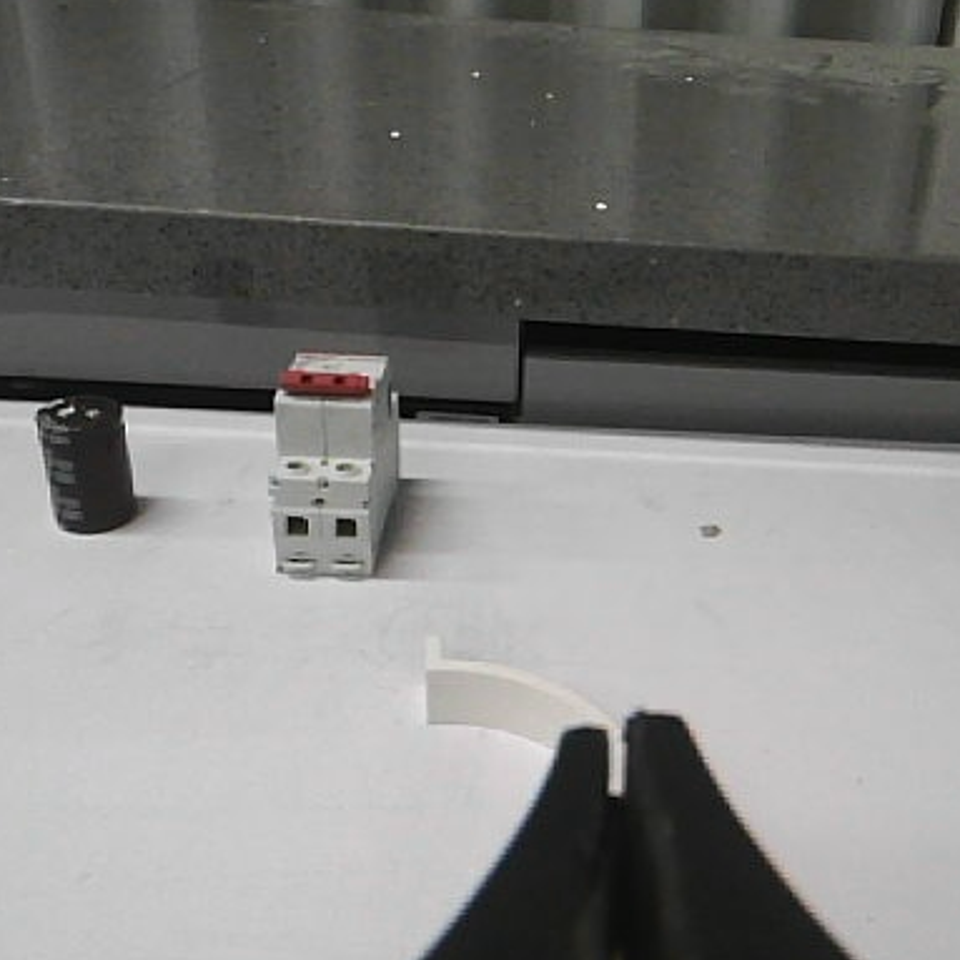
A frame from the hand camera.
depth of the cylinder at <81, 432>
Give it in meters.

0.462 m, roughly.

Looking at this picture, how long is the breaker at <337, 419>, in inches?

I'd guess 3.3 in.

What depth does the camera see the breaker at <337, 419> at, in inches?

17.7 in or so.

